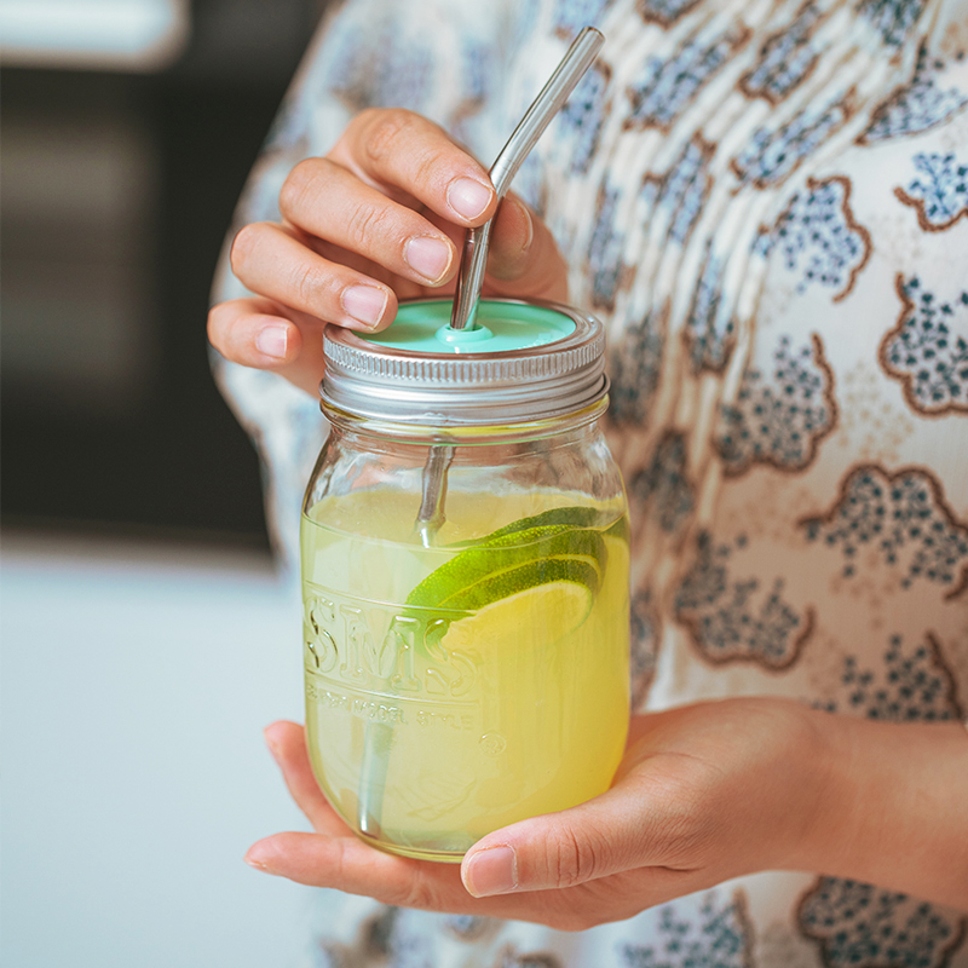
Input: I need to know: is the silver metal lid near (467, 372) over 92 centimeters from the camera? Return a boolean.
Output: False
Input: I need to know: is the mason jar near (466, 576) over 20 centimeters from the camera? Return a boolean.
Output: True
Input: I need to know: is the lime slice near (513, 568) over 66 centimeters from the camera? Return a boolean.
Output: False
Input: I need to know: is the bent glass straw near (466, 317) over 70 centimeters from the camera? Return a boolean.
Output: False
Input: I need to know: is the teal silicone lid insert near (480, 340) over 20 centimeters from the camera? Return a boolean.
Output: True
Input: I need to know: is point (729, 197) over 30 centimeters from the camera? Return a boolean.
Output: True
